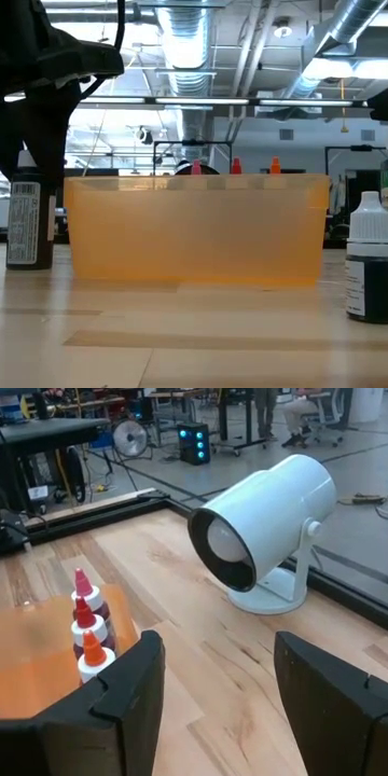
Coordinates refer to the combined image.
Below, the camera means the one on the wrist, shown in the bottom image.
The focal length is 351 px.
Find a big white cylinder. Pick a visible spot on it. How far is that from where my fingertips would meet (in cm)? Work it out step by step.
Where the fingertips would meet: pixel (220, 643), depth ≈ 10.9 cm
Big white cylinder: pixel (265, 528), depth ≈ 35.6 cm
Forward = object depth − fingertip depth = 35.6 − 10.9 = 24.7 cm
Right of the fingertips ≈ 7.0 cm
Down from the fingertips ≈ -7.5 cm
Total distance = √(forward² + right² + down²) = √(24.7² + 7.0² + (-7.5)²) = 26.7 cm
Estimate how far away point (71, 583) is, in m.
0.552
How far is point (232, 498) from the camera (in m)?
0.367
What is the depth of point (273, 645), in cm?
38.8
